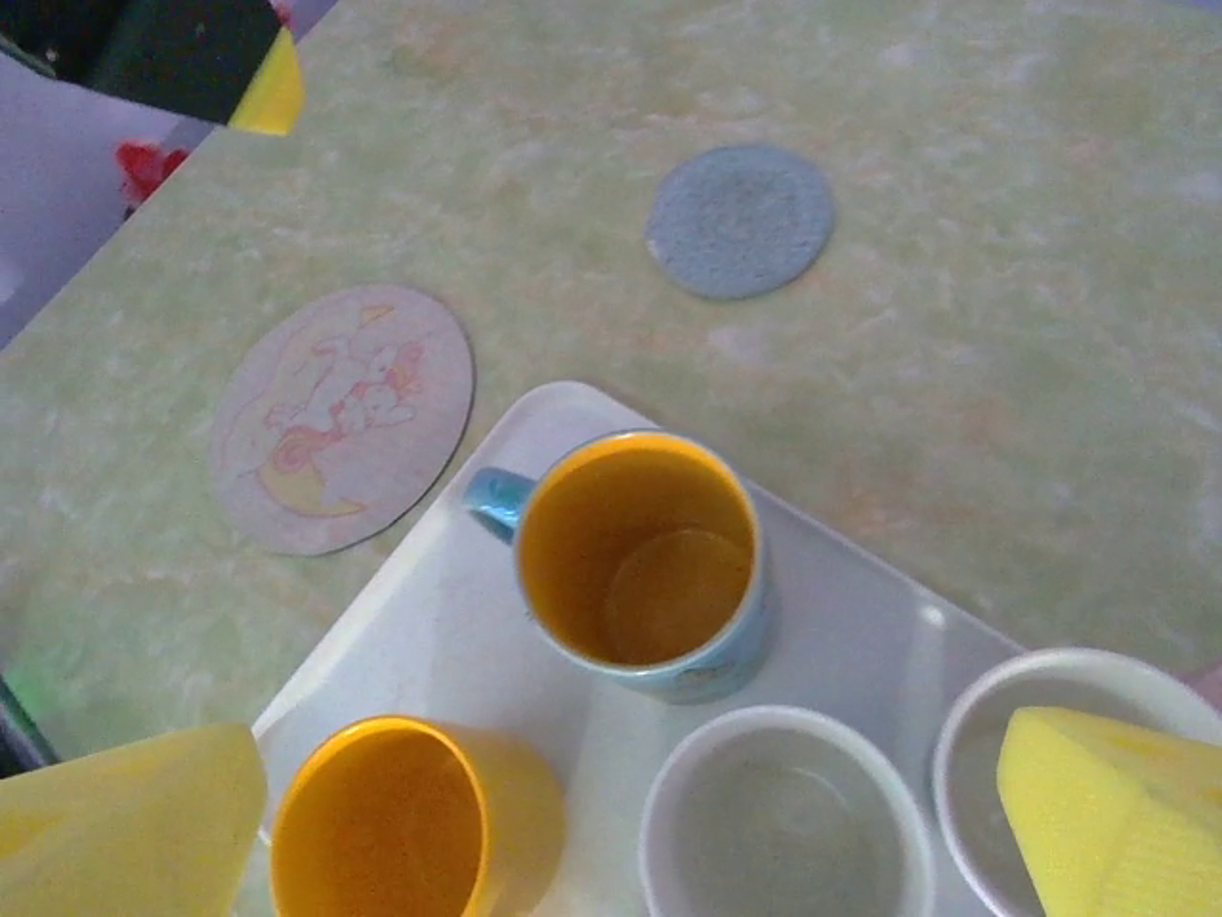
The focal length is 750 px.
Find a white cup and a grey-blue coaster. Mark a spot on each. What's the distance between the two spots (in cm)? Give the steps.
White cup: pixel (783, 824), depth ~ 29.9 cm
Grey-blue coaster: pixel (739, 218), depth ~ 42.6 cm
Difference across the image ~ 28.6 cm
Depth difference = 42.6 - 29.9 = 12.7 cm
Straight-line distance = sqrt(difference across the image**2 + depth difference**2) = sqrt(28.6**2 + 12.7**2) = 31.3 cm
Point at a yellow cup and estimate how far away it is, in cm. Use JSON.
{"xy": [377, 824], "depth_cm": 30.7}
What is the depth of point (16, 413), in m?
0.52
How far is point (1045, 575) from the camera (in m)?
0.32
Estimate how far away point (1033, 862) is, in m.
0.09
